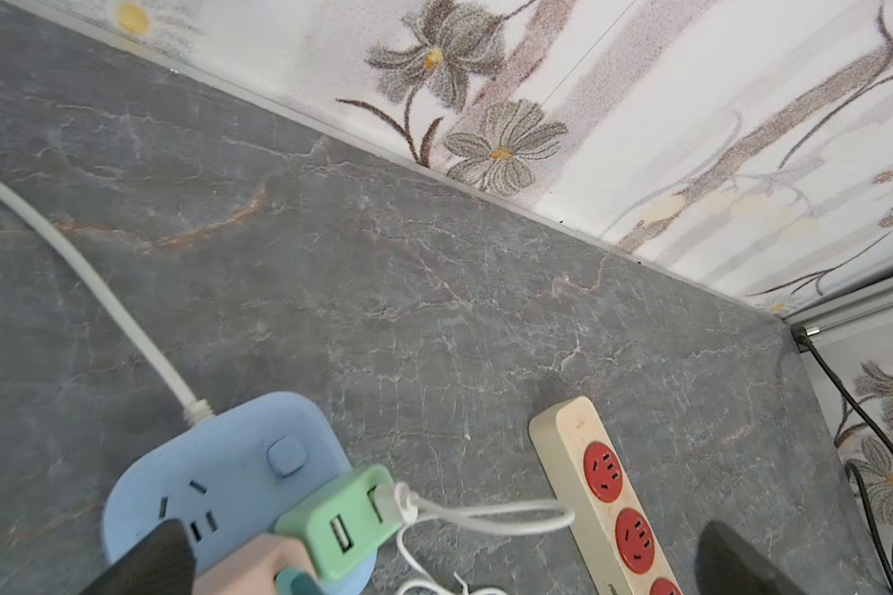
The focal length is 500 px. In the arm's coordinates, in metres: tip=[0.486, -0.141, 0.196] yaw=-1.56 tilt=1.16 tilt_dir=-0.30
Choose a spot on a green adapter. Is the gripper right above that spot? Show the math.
Green adapter: pixel (339, 526)
Where the gripper would land: (277, 582)
Offset right in the image ≈ 0.021 m
Offset up in the image ≈ 0.019 m
Image right, in the arm's axes = (cos(yaw), sin(yaw)) = (cos(-1.56), sin(-1.56)) = (0.011, -1.000)
Image up, in the arm's axes = (-sin(yaw), cos(yaw)) = (1.000, 0.011)
Move = offset right × image right + offset up × image up = 0.021 × (0.011, -1.000) + 0.019 × (1.000, 0.011) = (0.019, -0.021) m
New position = tip + move = (0.486, -0.141) + (0.019, -0.021) = (0.505, -0.162) m
Length of the move = √(0.019² + (-0.021)²) = 0.028 m
Lined up (within 0.02 m)? 0.028 ≥ 0.02, so no
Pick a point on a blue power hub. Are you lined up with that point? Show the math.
Blue power hub: pixel (230, 473)
Where the gripper would land: (277, 582)
Offset right in the image ≈ -0.012 m
Offset up in the image ≈ 0.040 m
Image right, in the arm's axes = (cos(yaw), sin(yaw)) = (cos(-1.56), sin(-1.56)) = (0.011, -1.000)
Image up, in the arm's axes = (-sin(yaw), cos(yaw)) = (1.000, 0.011)
Move = offset right × image right + offset up × image up = -0.012 × (0.011, -1.000) + 0.040 × (1.000, 0.011) = (0.040, 0.012) m
New position = tip + move = (0.486, -0.141) + (0.040, 0.012) = (0.526, -0.129) m
Length of the move = √(0.040² + 0.012²) = 0.042 m
Lined up (within 0.02 m)? 0.042 ≥ 0.02, so no
